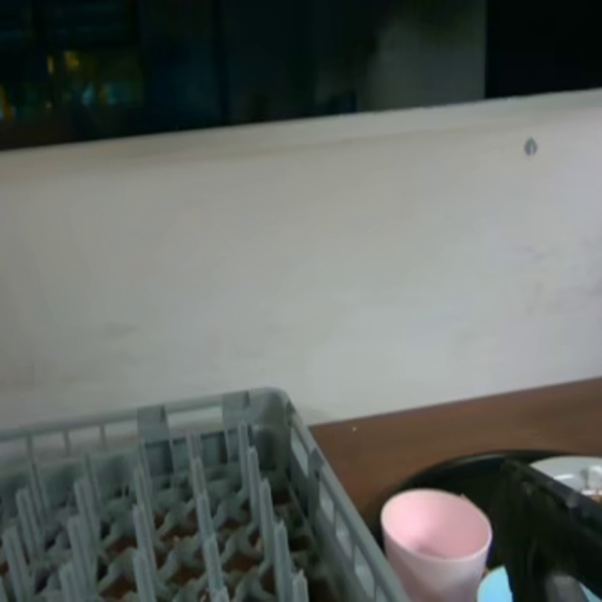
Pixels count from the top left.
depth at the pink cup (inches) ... 16.9
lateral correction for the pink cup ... right
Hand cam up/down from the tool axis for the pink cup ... down
